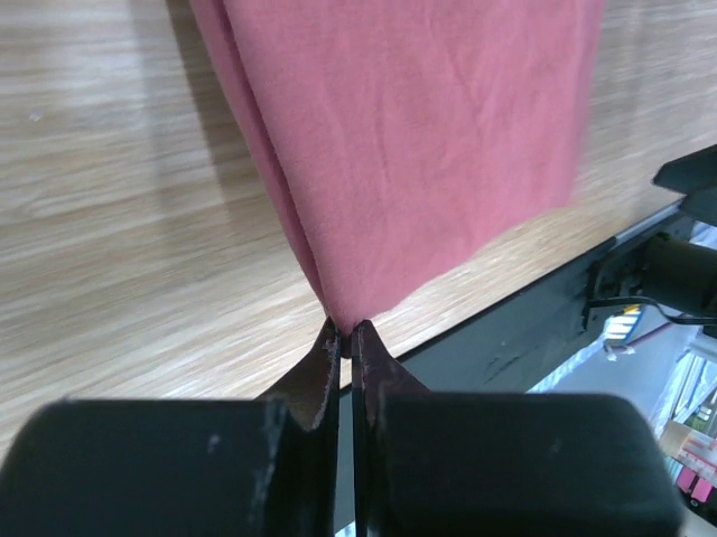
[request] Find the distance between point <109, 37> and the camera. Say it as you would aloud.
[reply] twelve centimetres
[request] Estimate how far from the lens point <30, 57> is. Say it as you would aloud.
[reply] twelve centimetres
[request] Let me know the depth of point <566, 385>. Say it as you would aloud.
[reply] forty-three centimetres
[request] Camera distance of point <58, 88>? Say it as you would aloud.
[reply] twelve centimetres
